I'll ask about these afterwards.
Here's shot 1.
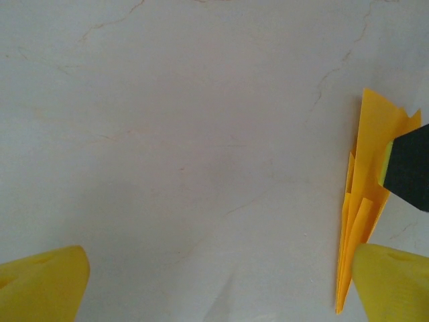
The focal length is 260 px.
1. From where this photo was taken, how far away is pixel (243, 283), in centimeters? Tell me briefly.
About 18.6cm.
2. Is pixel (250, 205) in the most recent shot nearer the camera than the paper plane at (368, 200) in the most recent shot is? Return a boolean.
true
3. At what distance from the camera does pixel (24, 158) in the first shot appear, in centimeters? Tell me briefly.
I'd say 14.8cm.
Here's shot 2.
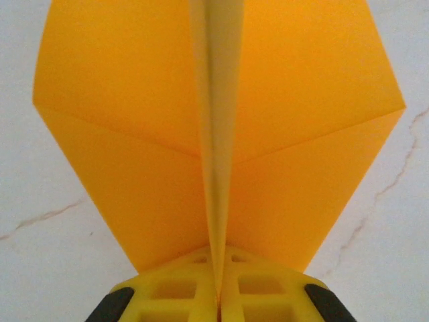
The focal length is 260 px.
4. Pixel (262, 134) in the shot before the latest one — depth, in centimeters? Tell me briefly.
It's about 20.8cm away.
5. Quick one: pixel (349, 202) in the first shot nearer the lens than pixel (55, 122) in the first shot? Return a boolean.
false
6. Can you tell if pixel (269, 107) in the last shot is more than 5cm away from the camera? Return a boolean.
true
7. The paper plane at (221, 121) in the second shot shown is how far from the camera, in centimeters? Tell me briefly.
About 8.5cm.
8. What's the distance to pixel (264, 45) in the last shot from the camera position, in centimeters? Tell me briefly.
Maybe 8.1cm.
